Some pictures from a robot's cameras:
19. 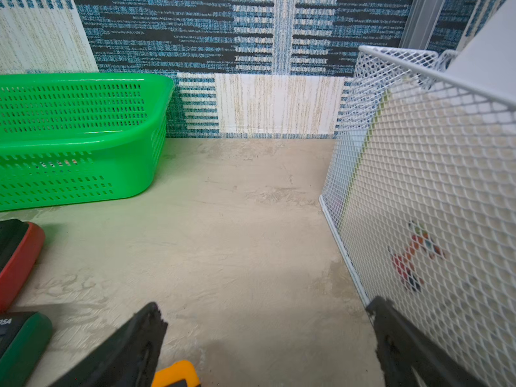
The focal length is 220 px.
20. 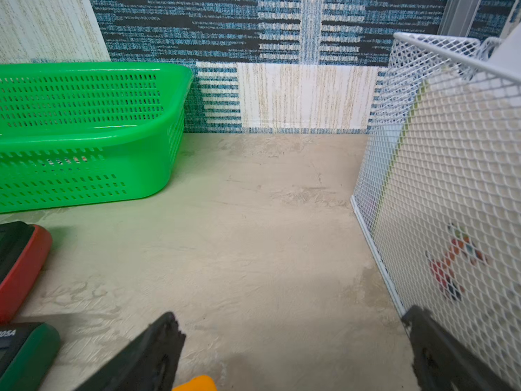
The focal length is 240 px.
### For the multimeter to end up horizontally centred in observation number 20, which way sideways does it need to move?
right

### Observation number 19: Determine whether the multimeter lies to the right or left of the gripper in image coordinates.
left

